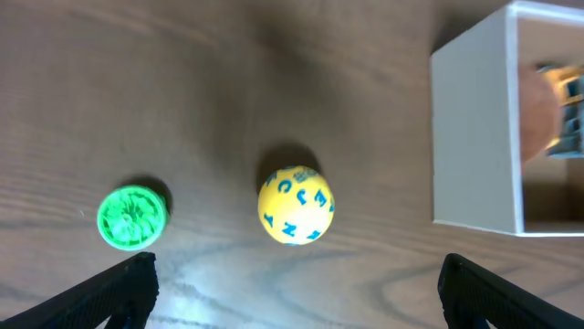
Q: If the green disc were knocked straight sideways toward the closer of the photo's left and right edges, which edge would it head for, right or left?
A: left
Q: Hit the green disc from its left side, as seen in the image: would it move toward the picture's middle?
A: yes
